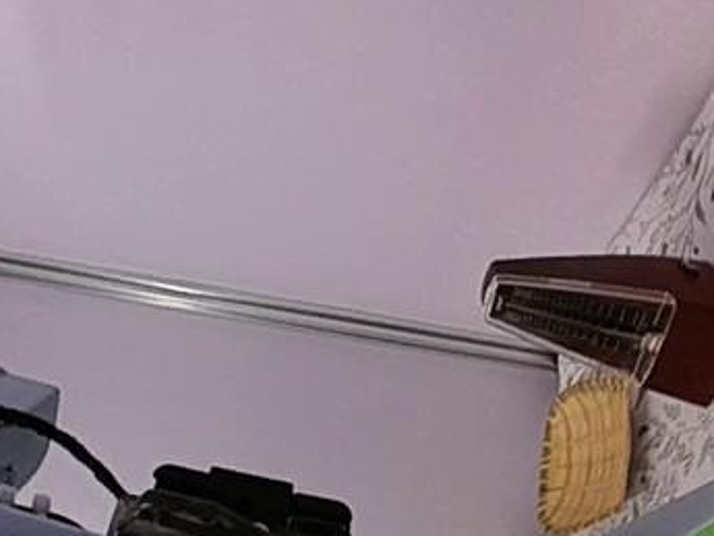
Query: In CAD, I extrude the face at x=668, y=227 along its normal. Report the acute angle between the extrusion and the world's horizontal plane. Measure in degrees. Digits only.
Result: 90
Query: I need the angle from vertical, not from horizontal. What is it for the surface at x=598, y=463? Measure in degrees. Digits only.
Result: 83
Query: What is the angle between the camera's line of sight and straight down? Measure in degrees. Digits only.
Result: 88
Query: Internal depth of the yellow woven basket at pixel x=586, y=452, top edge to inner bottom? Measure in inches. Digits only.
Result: 1
